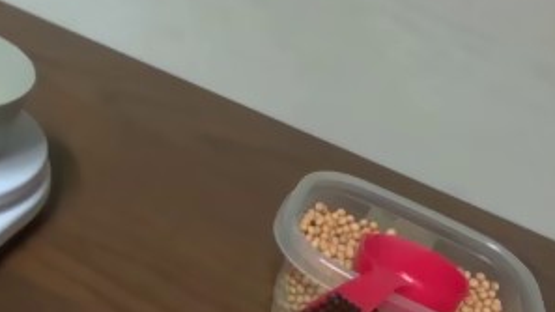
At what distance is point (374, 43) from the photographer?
1.927 ft

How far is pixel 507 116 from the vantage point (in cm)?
59.0

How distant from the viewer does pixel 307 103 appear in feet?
2.04

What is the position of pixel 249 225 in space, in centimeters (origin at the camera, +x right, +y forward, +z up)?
(-2.1, 44.6, -5.1)

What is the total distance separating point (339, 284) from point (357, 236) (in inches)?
3.08

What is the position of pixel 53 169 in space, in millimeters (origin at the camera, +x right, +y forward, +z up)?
(-157, 420, -9)

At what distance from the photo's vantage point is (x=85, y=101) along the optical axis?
521 mm

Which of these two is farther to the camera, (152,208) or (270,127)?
(270,127)

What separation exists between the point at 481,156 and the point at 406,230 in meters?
0.25

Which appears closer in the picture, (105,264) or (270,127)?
(105,264)

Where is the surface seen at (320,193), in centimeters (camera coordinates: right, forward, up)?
(2.7, 38.7, -2.4)

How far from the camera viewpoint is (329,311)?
0.26m

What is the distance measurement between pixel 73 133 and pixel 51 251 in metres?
0.14

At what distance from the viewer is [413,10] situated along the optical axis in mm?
570

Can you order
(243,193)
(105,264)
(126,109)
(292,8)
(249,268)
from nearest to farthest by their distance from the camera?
(105,264)
(249,268)
(243,193)
(126,109)
(292,8)

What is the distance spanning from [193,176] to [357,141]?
0.702 feet

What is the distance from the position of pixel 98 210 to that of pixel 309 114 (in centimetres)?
28.5

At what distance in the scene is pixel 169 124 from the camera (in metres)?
0.54

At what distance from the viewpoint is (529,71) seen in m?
0.57

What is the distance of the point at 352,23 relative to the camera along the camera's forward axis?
585 mm

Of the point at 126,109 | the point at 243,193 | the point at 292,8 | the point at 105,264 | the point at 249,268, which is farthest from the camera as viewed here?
the point at 292,8

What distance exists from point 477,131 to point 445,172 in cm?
5.2

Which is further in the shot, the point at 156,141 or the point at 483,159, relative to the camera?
the point at 483,159
